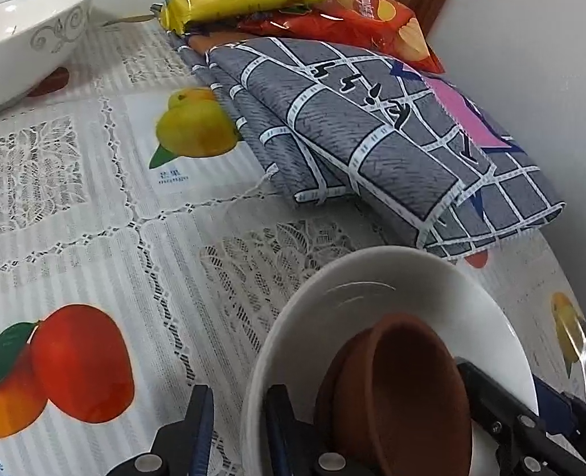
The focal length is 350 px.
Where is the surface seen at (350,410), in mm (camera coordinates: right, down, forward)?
(17, 47, 89)

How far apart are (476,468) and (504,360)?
0.048m

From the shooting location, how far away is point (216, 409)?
125mm

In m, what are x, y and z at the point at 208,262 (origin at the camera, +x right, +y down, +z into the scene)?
(-0.039, 0.011, 0.161)

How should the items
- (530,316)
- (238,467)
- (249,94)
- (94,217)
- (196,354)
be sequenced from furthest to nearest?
1. (530,316)
2. (249,94)
3. (94,217)
4. (196,354)
5. (238,467)

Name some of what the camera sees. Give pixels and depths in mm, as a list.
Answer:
- folded grey checked cloth [360,139]: 155 mm
- brown clay dish [406,390]: 121 mm

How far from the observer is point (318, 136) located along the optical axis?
0.166 meters

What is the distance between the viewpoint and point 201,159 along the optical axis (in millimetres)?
199

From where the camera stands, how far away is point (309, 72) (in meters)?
0.221

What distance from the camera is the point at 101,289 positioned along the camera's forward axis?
137mm

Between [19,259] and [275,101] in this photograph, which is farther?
[275,101]

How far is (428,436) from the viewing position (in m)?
0.111

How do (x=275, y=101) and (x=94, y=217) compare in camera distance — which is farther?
(x=275, y=101)

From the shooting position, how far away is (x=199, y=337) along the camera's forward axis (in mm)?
139

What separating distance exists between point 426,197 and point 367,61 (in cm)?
16.1

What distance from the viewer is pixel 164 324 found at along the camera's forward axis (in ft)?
0.451

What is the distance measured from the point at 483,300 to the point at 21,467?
0.654 ft

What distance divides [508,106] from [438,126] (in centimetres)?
26.1
